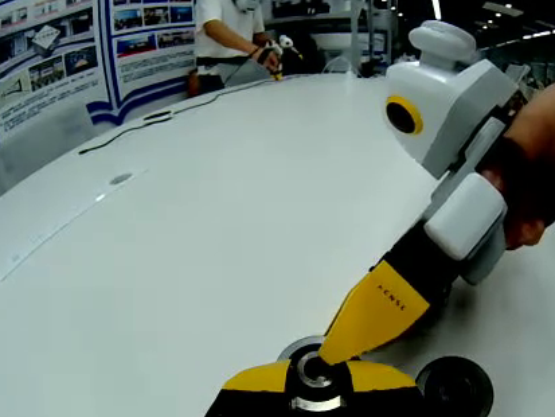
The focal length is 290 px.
Question: How far back from the lens is the surface at column 460, row 61 (centimetres)? Round it.
Answer: Along the camera's viewing axis, the surface at column 460, row 61 is 12 cm out.

Question: what's the real distance the metal wheel @ column 311, row 371 to the surface at column 500, row 414
Answer in centimetres. Round it.
Answer: distance from the metal wheel @ column 311, row 371 to the surface at column 500, row 414 is roughly 11 cm

Question: How far off is the metal wheel @ column 311, row 371 from whoever took this picture (centimetres)? Round it.
Answer: The metal wheel @ column 311, row 371 has a depth from the camera of 11 cm.

Question: what depth is the surface at column 255, row 152 at
Answer in centimetres. Round it.
Answer: Looking through the camera, the surface at column 255, row 152 is about 42 cm away.

Question: Depth of the surface at column 299, row 94 from the viewer (centimetres)? Round it.
Answer: The scene depth at the surface at column 299, row 94 is 89 cm.

